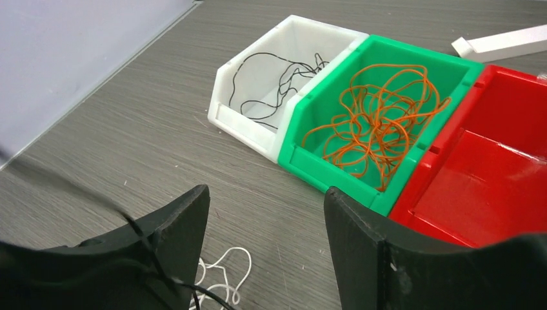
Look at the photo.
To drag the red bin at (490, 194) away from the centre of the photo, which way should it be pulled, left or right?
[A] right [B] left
[A]
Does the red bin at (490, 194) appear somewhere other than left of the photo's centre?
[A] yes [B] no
[A]
